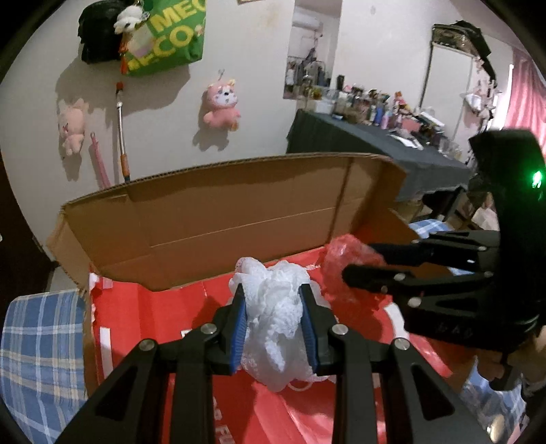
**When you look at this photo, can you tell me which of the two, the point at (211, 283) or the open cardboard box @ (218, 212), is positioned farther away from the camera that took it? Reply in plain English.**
Out of the point at (211, 283) and the open cardboard box @ (218, 212), the one further from the camera is the point at (211, 283).

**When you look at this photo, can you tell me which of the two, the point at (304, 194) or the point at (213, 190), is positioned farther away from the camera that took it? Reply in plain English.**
Out of the point at (304, 194) and the point at (213, 190), the one further from the camera is the point at (304, 194).

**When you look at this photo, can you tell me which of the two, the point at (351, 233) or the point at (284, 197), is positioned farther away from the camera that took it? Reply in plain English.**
Out of the point at (351, 233) and the point at (284, 197), the one further from the camera is the point at (351, 233).

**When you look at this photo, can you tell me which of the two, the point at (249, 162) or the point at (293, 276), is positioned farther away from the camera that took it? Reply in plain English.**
Out of the point at (249, 162) and the point at (293, 276), the one further from the camera is the point at (249, 162).

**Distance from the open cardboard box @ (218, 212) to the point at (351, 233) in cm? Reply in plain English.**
As the crow flies, the point at (351, 233) to the open cardboard box @ (218, 212) is 20.1 centimetres.

